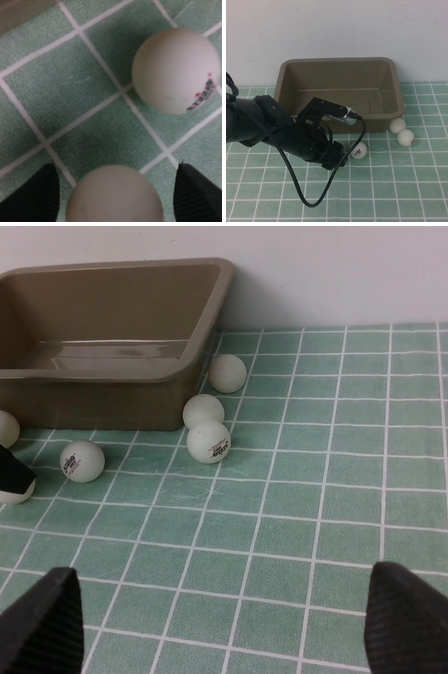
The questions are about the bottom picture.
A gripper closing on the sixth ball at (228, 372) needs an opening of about 4.0cm.
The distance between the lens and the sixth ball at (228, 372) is 57.8cm.
